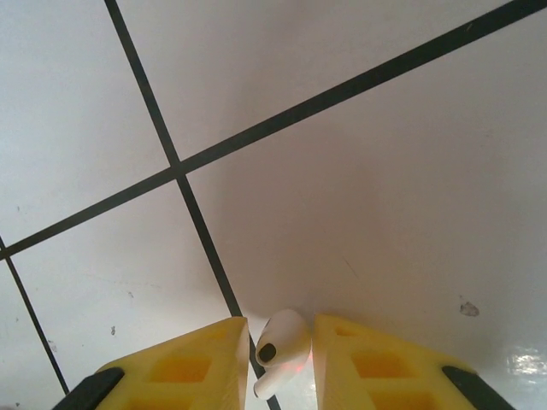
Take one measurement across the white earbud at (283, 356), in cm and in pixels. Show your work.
True size ≈ 2.3 cm
Opposite edges: (282, 385), (285, 309)
Size in the image = √((285 − 282)² + (385 − 309)²) = 76 px
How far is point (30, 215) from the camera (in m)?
0.131
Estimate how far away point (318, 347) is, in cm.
8.2
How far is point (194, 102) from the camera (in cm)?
9.5
